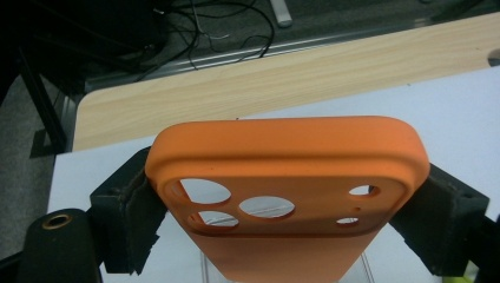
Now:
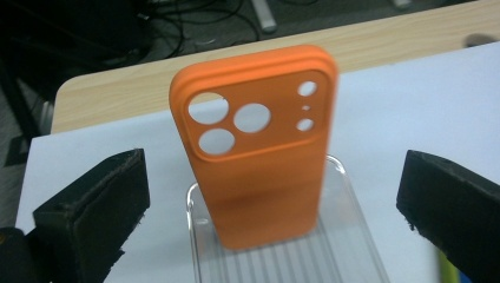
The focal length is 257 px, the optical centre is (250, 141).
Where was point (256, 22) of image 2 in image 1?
[272, 17]
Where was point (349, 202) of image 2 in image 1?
hidden
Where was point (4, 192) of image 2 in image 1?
[30, 183]
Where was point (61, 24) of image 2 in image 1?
[80, 21]
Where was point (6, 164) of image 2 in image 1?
[30, 156]
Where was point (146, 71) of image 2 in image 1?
[162, 86]
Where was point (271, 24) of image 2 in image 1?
[287, 18]
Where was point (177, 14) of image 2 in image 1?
[192, 8]
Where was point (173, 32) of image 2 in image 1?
[188, 26]
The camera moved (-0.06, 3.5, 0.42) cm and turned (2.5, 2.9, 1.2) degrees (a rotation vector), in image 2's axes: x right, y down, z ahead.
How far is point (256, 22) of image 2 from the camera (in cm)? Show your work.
Match in image 1: (272, 17)
Lens distortion: small
Corrected for the turn = (272, 17) rotated by (-2.5, -2.9, -1.2) degrees = (256, 31)
Parallax in y = 31 − 22 = 9 px, too small to triangulate
Depth ≈ 130.9 cm
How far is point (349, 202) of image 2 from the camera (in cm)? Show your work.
Match in image 1: hidden, so can't triangulate
Depth ≈ 22.5 cm
